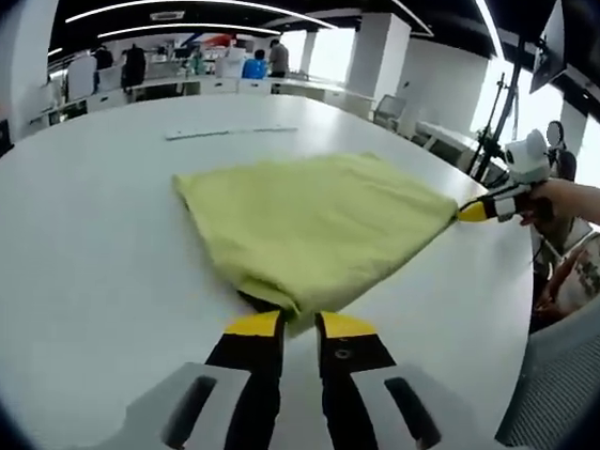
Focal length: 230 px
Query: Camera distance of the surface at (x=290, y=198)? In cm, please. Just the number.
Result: 24.9
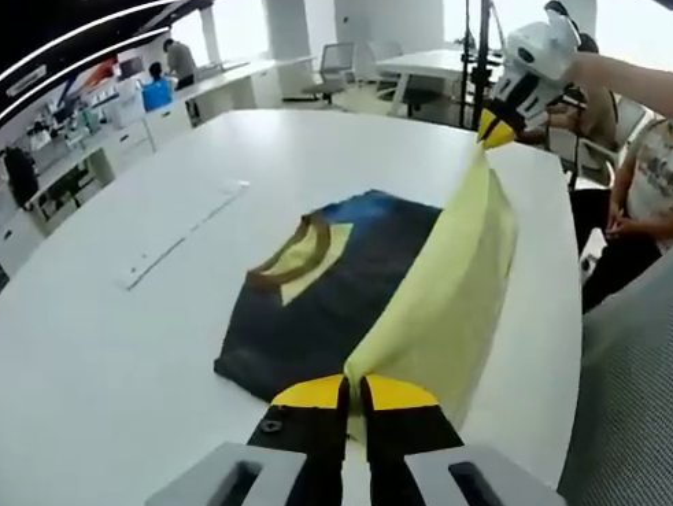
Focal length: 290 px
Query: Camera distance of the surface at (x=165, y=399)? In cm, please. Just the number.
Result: 24.0
